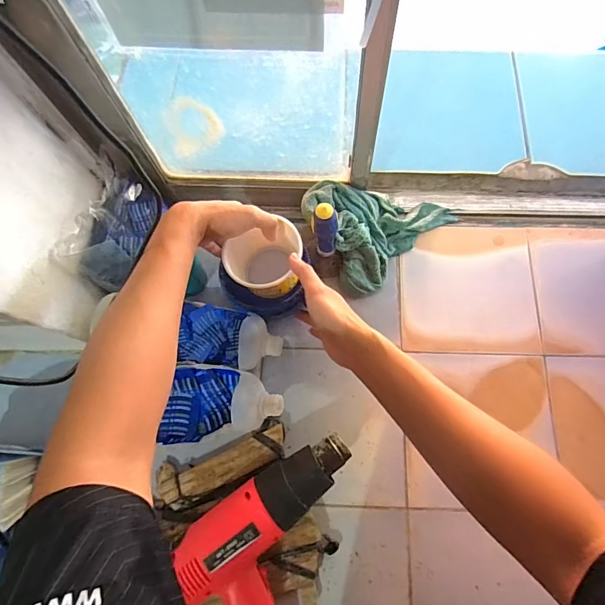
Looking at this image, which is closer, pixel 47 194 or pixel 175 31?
pixel 175 31

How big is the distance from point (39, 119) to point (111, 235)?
15.1cm

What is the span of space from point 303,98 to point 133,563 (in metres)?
0.443

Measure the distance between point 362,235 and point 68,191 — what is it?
0.378 metres

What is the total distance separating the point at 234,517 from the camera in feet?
1.454

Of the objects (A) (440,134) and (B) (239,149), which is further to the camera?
(A) (440,134)

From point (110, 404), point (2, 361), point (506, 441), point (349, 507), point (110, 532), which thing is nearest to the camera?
point (110, 532)

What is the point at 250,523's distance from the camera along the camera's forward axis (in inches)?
17.34

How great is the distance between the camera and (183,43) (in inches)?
15.56

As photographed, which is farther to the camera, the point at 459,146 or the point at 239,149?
the point at 459,146

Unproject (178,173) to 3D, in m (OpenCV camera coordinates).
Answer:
(-0.185, -0.195, 0.604)

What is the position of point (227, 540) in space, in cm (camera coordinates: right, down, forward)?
(-7.7, 24.9, 43.5)

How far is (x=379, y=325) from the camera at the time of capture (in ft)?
1.896

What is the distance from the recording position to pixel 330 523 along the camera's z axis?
51.9cm

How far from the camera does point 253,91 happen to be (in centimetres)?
44.1

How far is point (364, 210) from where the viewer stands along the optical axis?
0.574 metres

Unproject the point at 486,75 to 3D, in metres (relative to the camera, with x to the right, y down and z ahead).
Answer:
(0.317, -0.391, 0.658)

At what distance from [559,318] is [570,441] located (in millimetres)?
168

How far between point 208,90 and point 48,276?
279 millimetres

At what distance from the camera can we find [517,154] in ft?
2.069

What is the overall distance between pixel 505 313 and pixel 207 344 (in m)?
0.429

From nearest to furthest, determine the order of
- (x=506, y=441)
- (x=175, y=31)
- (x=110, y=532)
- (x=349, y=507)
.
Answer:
(x=110, y=532)
(x=506, y=441)
(x=175, y=31)
(x=349, y=507)

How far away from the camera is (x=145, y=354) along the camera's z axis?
32.8 cm
